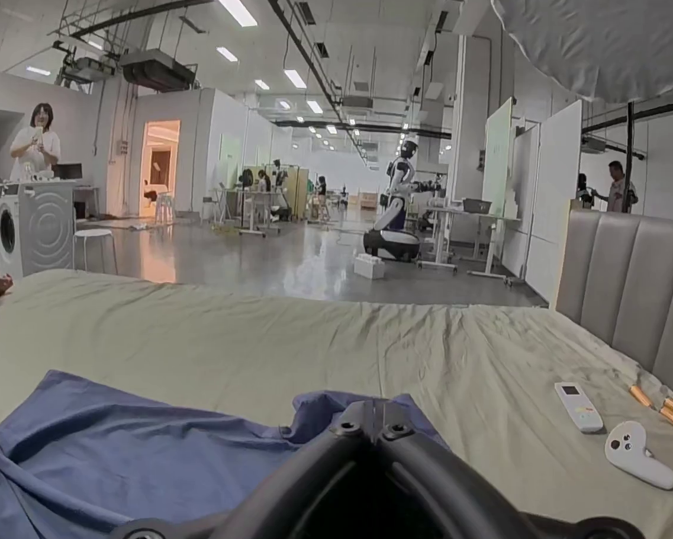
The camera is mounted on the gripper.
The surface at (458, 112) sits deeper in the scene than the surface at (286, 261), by 1.42 m.
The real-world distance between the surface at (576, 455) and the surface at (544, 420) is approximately 0.09 m.
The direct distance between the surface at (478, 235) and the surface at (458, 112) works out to 2.42 m.
